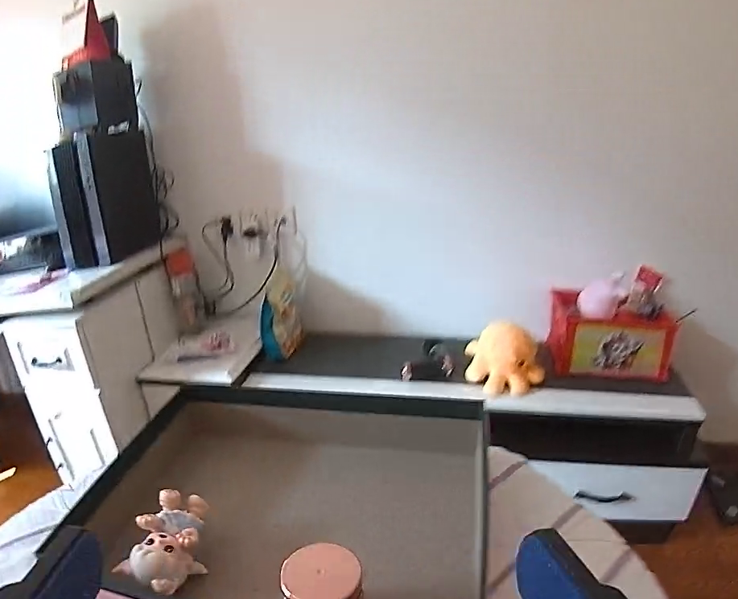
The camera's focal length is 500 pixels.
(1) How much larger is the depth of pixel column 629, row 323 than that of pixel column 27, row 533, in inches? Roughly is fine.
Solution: 33 in.
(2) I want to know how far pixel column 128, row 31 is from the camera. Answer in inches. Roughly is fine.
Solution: The depth is 52 in.
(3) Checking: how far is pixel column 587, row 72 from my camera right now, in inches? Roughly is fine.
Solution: Maybe 46 in.
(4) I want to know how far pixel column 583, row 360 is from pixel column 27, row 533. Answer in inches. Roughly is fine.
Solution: Roughly 48 in in a straight line.
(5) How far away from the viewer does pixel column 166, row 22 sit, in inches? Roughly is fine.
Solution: It's roughly 51 in from the lens.
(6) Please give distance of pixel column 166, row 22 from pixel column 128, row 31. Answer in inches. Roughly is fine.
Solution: 6 in
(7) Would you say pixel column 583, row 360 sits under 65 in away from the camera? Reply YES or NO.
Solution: YES
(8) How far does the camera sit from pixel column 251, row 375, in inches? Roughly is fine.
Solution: Close to 50 in.
